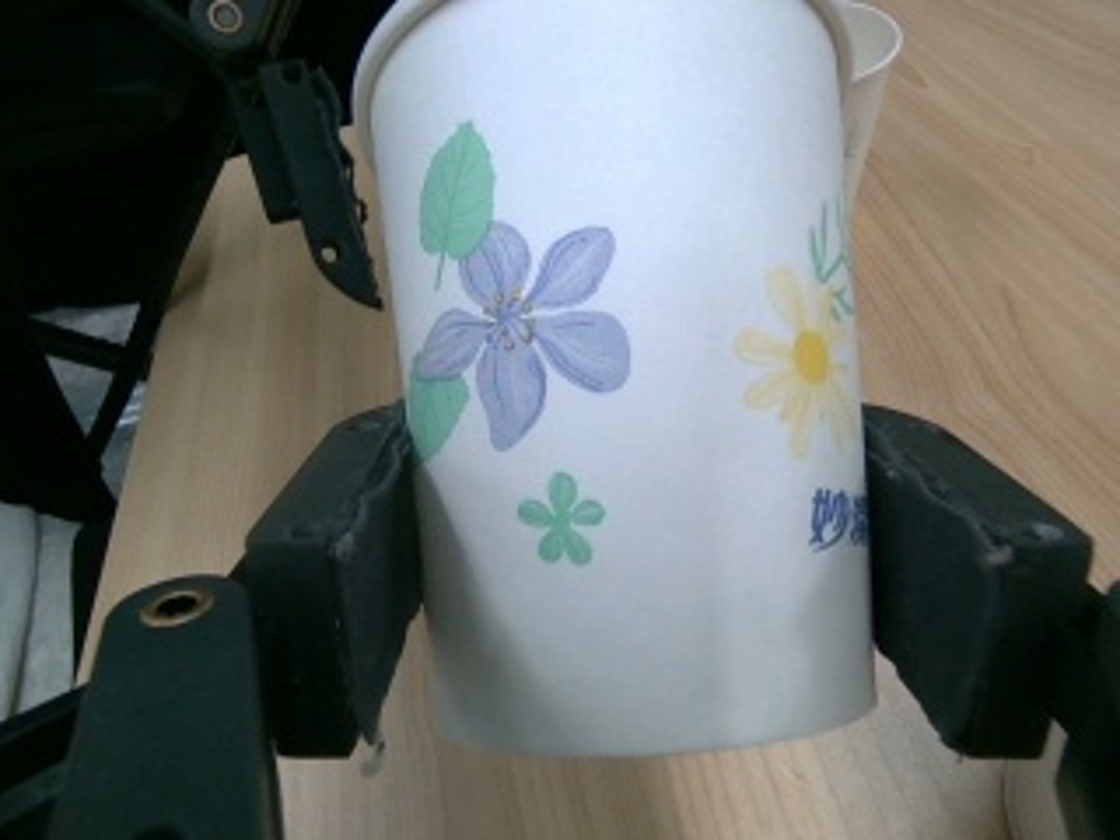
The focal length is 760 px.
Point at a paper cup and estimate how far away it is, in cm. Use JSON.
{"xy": [593, 131], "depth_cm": 7.4}
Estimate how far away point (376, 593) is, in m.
0.074
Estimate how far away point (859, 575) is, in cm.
8.1
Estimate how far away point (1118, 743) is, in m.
0.062
